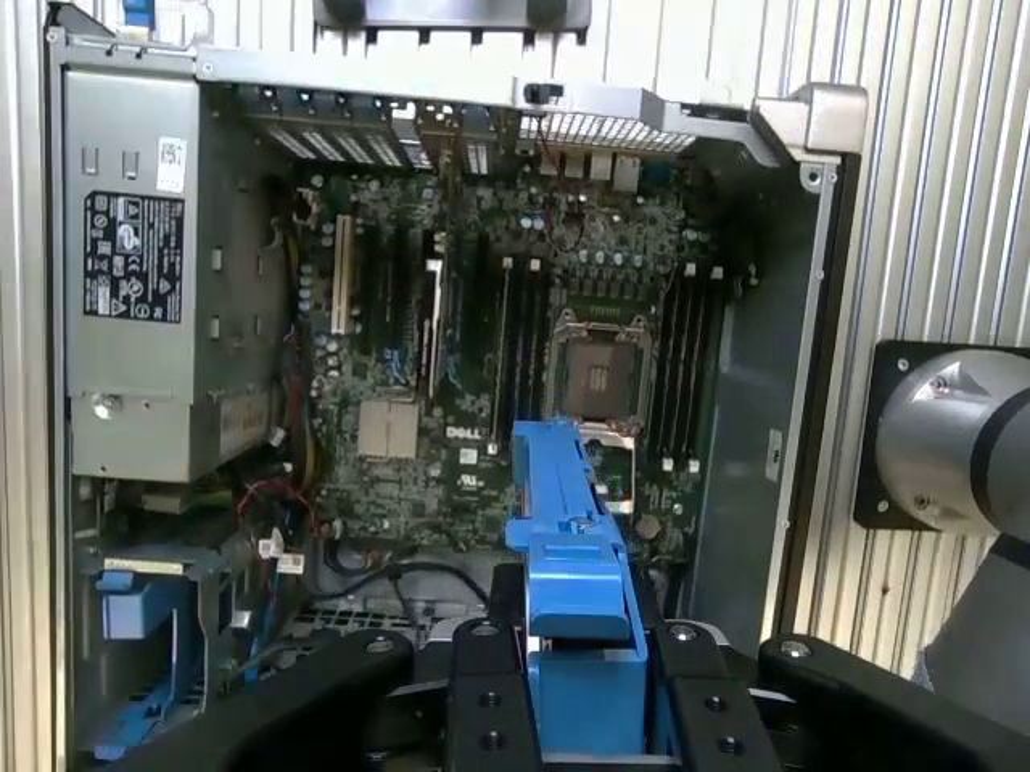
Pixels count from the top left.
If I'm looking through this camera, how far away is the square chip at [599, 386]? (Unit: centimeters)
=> 49.7 centimeters
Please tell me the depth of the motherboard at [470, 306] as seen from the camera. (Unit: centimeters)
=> 48.7 centimeters
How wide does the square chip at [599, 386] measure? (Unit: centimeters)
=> 4.9 centimeters
